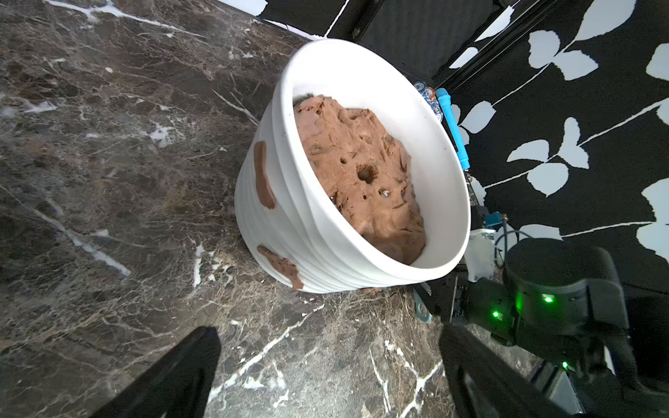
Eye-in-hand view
- remaining stroke from fingertips to the dried mud located at (x=264, y=175): 3.4 inches.
- end effector centering move for the dried mud located at (x=264, y=175): 1.7 inches left, then 1.3 inches up.
